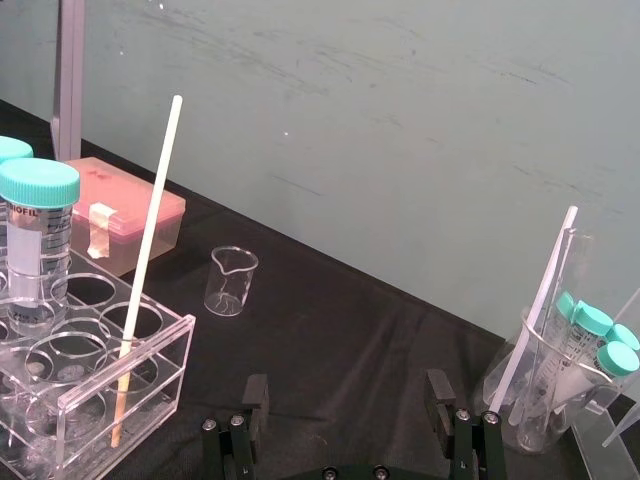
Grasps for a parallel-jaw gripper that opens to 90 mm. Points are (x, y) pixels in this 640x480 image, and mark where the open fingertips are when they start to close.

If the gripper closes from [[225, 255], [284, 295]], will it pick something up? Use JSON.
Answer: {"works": false, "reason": "slips"}

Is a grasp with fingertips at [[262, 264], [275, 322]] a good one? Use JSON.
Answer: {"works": false, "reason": "slips"}

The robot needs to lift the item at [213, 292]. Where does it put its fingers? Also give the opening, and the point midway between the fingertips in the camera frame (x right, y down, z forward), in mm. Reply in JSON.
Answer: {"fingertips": [[195, 287], [255, 281]], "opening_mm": 56, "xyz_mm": [-84, 33, 344]}

